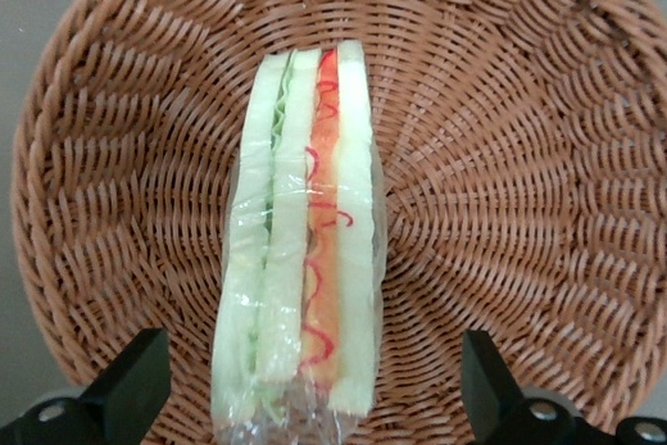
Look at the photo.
Query: Compared with the jaws, is the reddish-brown wicker basket seen at (x=545, y=173) on the left or the right?
Result: right
Query: As seen by the hand camera, should the hand move up or down to line up on the sandwich seen at (x=305, y=249)?
Result: up
Query: 0.06 m forward along the gripper axis — would that still leave it short of the reddish-brown wicker basket seen at (x=545, y=173)? True or false?
Result: True
Query: What's the distance to the sandwich seen at (x=305, y=249) from the camera position in metres? A rough figure will do. Digits only.
Result: 0.16
